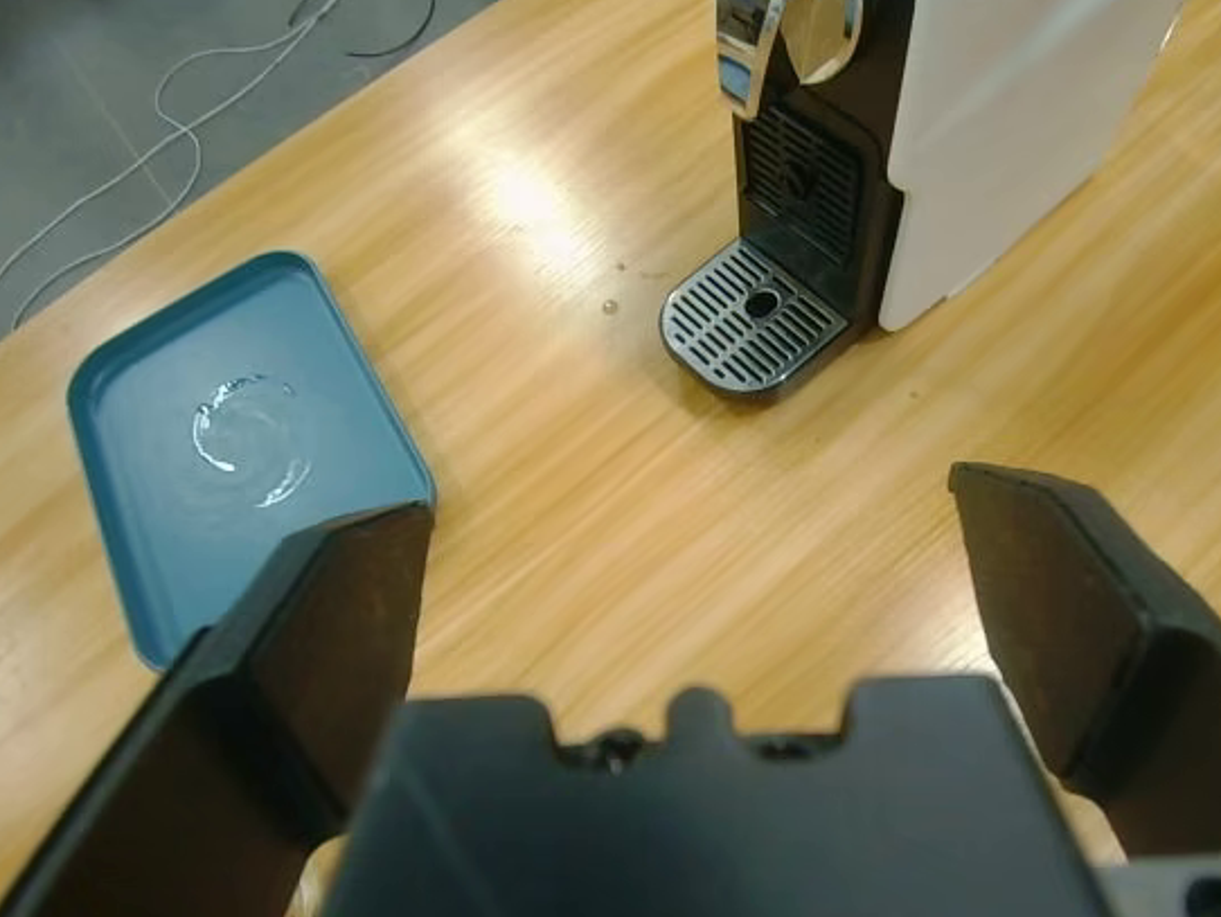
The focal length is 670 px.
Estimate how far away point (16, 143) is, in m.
1.734
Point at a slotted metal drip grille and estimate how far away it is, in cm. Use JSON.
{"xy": [746, 350], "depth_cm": 34.2}
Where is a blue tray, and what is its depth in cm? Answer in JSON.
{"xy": [235, 422], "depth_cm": 38.9}
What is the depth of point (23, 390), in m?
0.416
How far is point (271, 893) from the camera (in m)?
0.078
